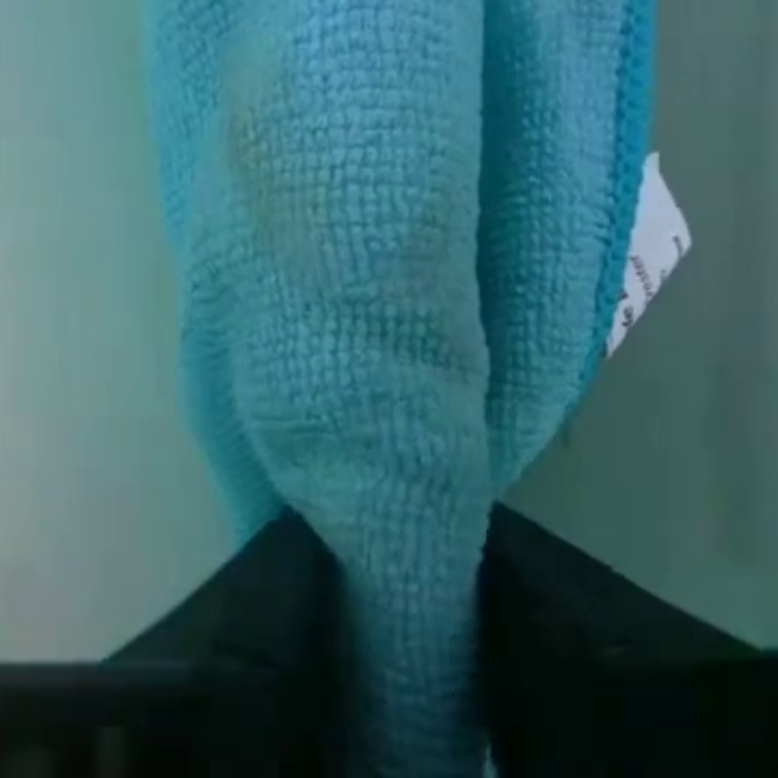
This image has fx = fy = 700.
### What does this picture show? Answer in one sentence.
A blue textured cloth with a small white tag on its edge hangs in folds between the dark jaws of a gripper, in front of a plain pale greenish-grey background.

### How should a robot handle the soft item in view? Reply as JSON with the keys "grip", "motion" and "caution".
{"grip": "pinch a fold of the fabric firmly between the jaws", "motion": "lift and move it smoothly so it does not slip", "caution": "it is limp and changes shape, so keep loose parts from snagging"}

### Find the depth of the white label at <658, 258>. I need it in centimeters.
approx. 10.9 cm

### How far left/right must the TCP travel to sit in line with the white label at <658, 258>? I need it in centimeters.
right: 4.3 cm

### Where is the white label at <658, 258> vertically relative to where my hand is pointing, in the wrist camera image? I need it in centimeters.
up: 3.7 cm

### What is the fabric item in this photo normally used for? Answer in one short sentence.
It is normally used for wiping and cleaning surfaces.

